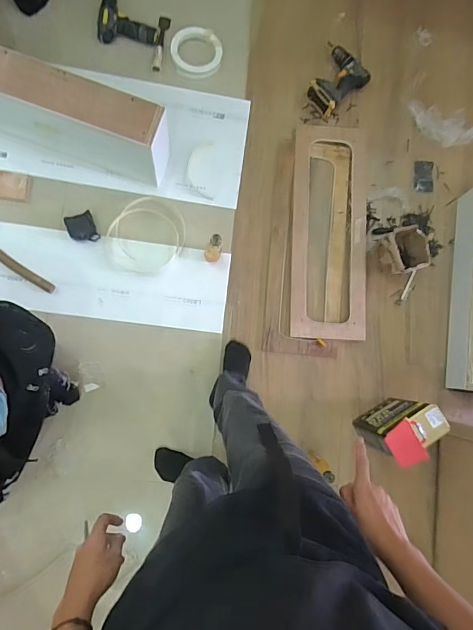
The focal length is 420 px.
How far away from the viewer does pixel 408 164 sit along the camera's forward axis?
1478 mm

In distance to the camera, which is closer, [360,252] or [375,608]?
[375,608]

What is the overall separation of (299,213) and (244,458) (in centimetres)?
97.3

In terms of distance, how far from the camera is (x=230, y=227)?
136.9cm

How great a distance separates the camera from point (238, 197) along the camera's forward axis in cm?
138.3

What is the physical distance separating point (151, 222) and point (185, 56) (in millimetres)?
582

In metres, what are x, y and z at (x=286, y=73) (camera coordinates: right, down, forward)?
(0.175, -0.845, 1.456)

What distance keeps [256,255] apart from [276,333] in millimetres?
265

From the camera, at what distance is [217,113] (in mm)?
1398

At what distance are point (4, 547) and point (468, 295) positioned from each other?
63.81 inches

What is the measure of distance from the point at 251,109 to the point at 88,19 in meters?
0.589

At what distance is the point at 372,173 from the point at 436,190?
0.242m

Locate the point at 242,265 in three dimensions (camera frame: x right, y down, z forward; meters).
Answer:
(0.020, -0.162, 1.364)

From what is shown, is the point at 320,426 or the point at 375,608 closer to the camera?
the point at 375,608

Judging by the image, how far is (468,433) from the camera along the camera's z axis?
1204mm

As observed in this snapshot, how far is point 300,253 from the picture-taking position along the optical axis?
1.390 m

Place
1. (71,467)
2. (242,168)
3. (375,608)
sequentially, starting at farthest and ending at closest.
(242,168), (71,467), (375,608)

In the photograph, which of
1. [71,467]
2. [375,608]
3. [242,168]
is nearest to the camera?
[375,608]

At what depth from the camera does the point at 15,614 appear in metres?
1.194

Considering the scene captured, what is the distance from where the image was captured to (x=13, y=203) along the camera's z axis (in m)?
1.296

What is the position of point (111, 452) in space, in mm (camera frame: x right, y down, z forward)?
(-386, 422, 1283)

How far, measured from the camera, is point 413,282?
1.424 metres
